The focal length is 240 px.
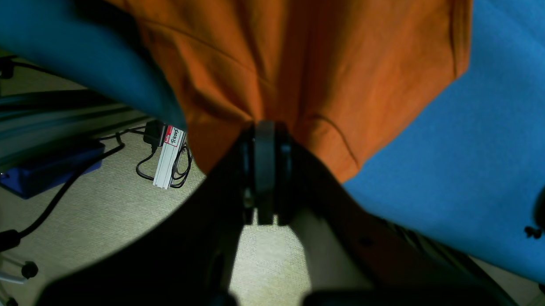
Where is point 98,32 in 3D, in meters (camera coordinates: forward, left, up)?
(0.161, 0.118, 0.082)

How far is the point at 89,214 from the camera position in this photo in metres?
1.08

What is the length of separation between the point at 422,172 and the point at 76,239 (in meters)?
1.44

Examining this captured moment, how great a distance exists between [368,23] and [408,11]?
0.03 metres

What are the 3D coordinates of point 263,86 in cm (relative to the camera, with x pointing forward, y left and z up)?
(16.3, 0.6, 4.5)

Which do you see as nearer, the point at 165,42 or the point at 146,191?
the point at 165,42

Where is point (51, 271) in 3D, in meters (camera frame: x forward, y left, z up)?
(1.150, 1.071, -0.579)

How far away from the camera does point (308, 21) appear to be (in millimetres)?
155

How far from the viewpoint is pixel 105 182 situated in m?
1.05

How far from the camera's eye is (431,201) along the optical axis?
0.641ft

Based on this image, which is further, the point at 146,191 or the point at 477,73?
the point at 146,191

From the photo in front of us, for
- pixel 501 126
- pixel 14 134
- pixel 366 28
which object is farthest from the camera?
pixel 14 134

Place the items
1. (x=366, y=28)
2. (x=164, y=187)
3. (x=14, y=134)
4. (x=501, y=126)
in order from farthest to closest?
(x=164, y=187)
(x=14, y=134)
(x=501, y=126)
(x=366, y=28)

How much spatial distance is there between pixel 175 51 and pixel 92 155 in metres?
0.30

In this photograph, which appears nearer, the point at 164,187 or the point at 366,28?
the point at 366,28

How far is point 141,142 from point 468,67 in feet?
3.53

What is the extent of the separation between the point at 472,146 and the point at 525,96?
0.05 m

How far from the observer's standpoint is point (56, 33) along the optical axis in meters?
0.16

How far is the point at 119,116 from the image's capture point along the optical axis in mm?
411

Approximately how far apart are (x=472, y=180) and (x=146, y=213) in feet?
3.86

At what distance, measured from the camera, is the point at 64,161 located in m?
0.31

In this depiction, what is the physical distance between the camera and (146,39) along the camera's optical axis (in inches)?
5.94

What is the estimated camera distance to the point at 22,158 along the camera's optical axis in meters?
0.26
